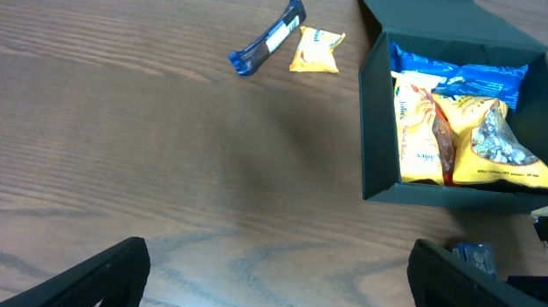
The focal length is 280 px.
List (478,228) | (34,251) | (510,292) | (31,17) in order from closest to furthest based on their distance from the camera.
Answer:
1. (510,292)
2. (34,251)
3. (478,228)
4. (31,17)

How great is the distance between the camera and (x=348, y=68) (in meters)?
0.392

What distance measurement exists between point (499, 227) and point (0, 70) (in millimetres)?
635

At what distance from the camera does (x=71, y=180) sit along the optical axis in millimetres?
312

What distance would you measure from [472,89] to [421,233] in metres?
0.181

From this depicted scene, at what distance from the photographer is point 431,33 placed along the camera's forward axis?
0.315 m

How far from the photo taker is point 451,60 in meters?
0.333

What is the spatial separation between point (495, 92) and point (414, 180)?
16.9 cm

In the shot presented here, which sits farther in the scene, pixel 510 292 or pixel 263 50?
pixel 263 50

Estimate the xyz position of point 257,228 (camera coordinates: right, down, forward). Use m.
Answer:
(-0.018, 0.081, 0.309)

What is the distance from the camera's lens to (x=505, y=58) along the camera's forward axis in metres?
0.331

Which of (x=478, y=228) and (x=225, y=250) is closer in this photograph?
(x=225, y=250)

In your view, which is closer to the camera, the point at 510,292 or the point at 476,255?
the point at 510,292

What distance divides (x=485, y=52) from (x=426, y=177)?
0.581 feet

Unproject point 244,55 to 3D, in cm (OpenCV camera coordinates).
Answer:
(-3.7, -12.2, 35.2)

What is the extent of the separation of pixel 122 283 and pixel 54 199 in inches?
11.58

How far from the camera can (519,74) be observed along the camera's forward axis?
1.096ft

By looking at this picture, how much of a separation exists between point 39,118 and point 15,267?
0.541ft

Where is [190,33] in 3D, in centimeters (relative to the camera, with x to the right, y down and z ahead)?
(-11.6, -16.6, 39.2)

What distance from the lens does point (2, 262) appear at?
280 mm

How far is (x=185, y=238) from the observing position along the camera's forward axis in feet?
0.986

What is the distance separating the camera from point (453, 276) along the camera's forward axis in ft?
0.236

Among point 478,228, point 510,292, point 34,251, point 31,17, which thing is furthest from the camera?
point 31,17
